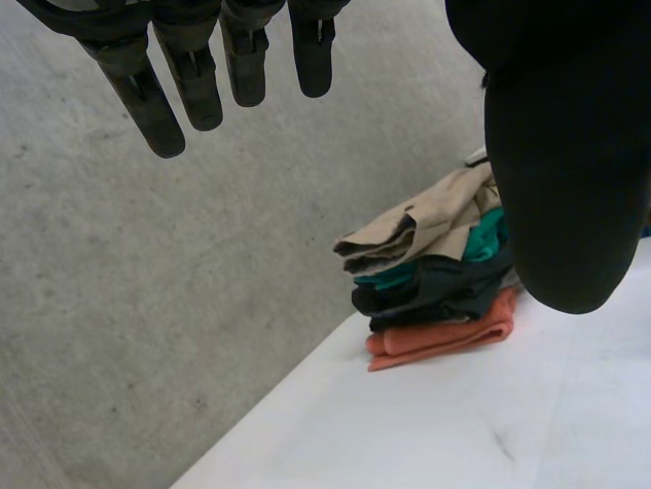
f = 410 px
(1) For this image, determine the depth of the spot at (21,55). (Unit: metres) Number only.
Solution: 0.660
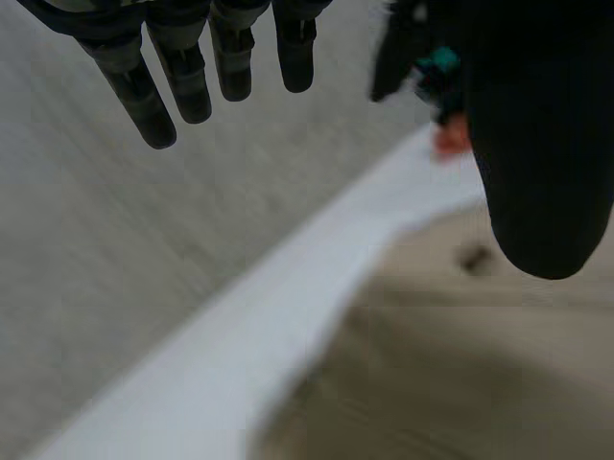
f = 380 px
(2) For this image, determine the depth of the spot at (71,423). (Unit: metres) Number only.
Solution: 0.562
